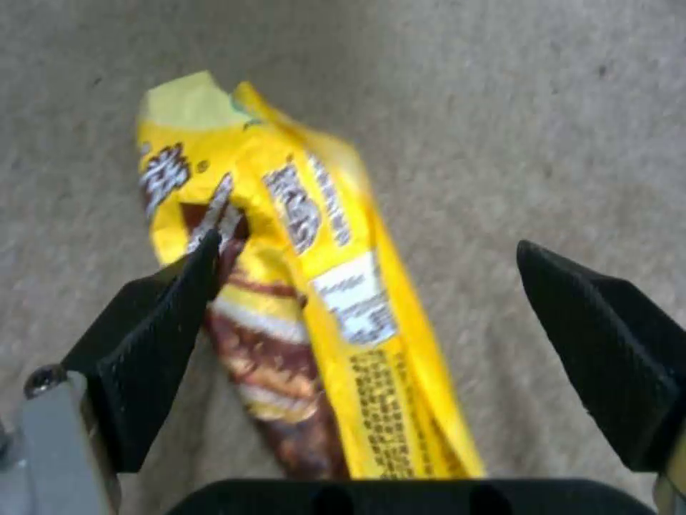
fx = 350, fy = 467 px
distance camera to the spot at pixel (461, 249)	0.159 meters
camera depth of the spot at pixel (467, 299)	0.149 meters
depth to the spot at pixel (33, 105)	0.147 meters
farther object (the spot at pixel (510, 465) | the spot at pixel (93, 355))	The spot at pixel (510, 465)
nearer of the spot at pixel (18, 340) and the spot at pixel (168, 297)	The spot at pixel (168, 297)
